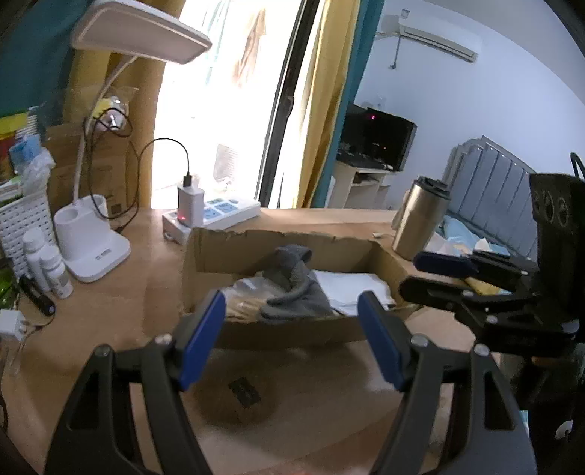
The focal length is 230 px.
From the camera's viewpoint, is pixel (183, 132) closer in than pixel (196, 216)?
no
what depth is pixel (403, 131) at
1.558 meters
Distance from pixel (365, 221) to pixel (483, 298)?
0.473 meters
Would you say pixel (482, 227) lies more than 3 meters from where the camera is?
no
